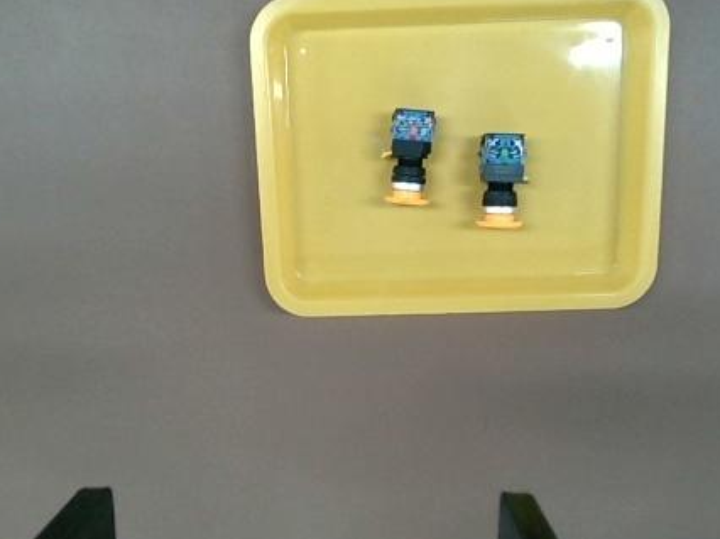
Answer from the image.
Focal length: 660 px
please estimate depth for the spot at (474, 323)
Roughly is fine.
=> About 59 cm
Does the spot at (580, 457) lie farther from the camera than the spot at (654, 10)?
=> Yes
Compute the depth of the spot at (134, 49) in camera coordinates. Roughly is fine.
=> About 55 cm
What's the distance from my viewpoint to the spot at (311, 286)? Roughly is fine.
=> About 58 cm
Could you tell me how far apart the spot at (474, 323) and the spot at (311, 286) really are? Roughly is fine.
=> About 15 cm
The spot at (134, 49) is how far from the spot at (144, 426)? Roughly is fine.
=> About 35 cm
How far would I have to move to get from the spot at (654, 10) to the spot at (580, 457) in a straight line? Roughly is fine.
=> About 39 cm
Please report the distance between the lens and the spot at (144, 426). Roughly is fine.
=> About 62 cm
